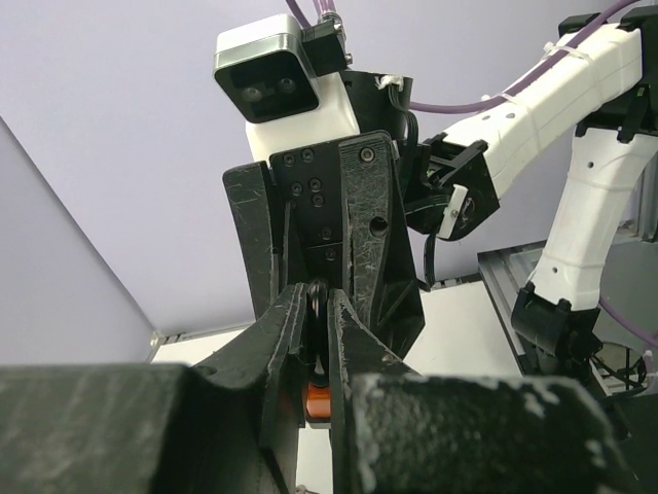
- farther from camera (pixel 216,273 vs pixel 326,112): pixel 216,273
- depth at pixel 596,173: 16 inches
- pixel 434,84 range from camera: 24 inches
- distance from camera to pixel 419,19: 22 inches
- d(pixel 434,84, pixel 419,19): 4 inches
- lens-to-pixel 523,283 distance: 27 inches
